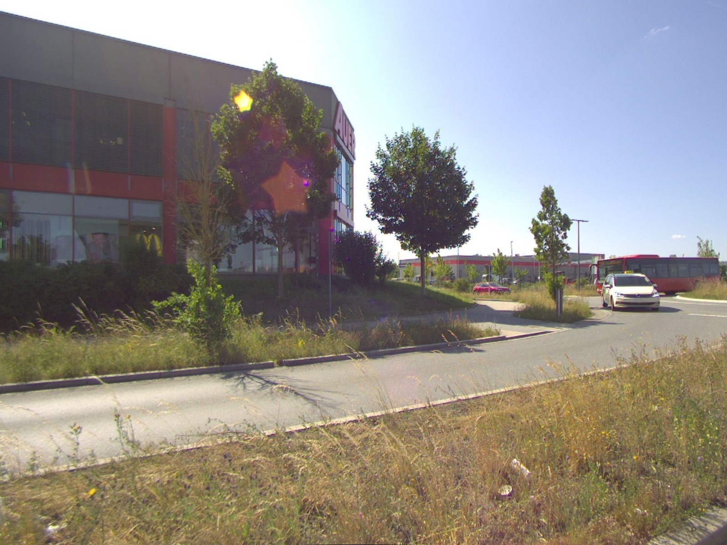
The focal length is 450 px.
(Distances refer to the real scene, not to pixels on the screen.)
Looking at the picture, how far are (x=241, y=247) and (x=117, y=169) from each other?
7.99 meters

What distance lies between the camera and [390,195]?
20.6m

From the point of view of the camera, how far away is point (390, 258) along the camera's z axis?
993 inches

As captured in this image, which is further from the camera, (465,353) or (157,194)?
(157,194)

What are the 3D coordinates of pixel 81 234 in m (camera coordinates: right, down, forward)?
(-13.04, -1.71, 20.58)

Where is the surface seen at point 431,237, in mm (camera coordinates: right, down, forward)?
(3178, -1574, 20896)

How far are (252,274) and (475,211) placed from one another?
1133 cm

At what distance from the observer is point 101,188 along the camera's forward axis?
20382 mm

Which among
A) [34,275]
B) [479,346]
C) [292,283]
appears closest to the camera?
[479,346]

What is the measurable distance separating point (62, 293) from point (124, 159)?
10.4 metres

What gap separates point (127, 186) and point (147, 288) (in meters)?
8.63

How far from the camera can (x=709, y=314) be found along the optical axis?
1541 cm

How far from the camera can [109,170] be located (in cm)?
2069

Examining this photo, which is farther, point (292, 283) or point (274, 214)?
point (292, 283)

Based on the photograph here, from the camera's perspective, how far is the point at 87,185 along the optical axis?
20115 millimetres

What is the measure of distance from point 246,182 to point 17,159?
9.79m

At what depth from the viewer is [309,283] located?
21.8m

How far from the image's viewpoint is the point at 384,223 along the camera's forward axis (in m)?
22.2

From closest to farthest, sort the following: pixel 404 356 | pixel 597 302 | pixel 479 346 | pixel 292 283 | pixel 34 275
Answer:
pixel 404 356 → pixel 479 346 → pixel 34 275 → pixel 292 283 → pixel 597 302

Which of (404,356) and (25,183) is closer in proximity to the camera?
(404,356)

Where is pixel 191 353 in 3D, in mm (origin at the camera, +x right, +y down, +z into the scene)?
(-3157, 1426, 8169)

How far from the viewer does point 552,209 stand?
23905 millimetres

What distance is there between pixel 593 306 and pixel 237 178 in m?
16.5
